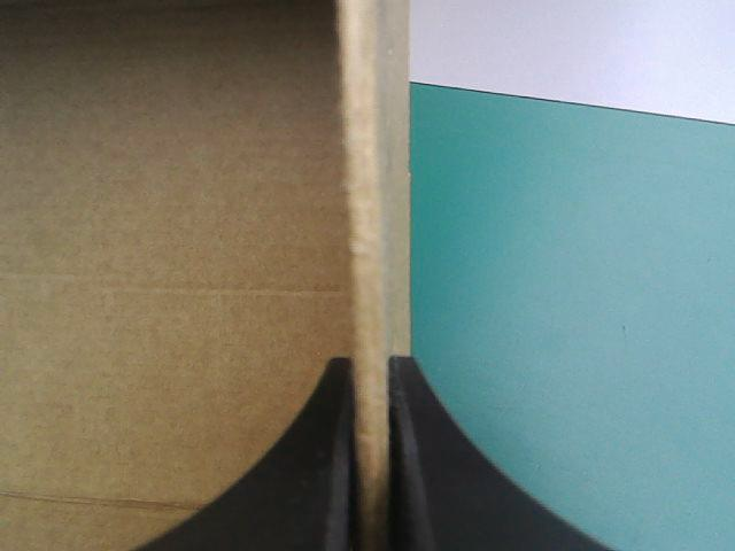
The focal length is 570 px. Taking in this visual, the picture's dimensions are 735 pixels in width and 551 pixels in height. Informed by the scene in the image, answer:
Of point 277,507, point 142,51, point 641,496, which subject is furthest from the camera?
point 641,496

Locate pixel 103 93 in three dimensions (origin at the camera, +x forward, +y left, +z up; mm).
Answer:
(180, 82, 49)

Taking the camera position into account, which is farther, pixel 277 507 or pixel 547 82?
pixel 547 82

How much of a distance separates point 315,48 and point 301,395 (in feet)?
0.366

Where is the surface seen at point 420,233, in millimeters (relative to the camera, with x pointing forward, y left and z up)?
(540, -52, 15)

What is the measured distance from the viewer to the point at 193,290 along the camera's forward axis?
18.6cm

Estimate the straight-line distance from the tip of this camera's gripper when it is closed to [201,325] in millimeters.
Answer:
86

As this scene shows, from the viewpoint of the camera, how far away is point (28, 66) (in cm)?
18.0

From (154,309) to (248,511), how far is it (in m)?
0.133

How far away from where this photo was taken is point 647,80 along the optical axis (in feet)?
1.766

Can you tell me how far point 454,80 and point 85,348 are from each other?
1.642 ft

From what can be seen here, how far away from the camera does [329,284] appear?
18.3cm

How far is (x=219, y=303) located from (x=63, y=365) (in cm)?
5.6

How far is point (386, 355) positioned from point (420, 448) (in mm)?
21

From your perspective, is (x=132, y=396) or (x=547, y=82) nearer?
(x=132, y=396)

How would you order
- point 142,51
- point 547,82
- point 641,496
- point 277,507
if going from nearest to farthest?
point 277,507
point 142,51
point 641,496
point 547,82

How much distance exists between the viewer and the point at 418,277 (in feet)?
1.702

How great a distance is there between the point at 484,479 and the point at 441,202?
483 millimetres

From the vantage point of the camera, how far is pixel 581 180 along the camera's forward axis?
1.705 feet

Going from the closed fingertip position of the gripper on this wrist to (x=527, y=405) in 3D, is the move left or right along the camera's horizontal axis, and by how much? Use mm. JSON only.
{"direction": "right", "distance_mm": 123}

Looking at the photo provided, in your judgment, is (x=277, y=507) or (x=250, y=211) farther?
(x=250, y=211)

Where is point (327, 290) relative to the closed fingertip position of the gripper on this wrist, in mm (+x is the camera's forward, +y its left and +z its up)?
(61, 14, 19)

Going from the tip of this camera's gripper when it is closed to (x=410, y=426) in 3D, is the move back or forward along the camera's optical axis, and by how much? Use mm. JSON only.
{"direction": "back", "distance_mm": 33}

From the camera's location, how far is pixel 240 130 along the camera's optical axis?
0.589 feet

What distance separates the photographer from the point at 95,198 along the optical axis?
7.23 inches

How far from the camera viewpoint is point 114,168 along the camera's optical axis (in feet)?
0.598

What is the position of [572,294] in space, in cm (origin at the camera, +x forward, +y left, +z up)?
(47.2, -17.1, -3.8)
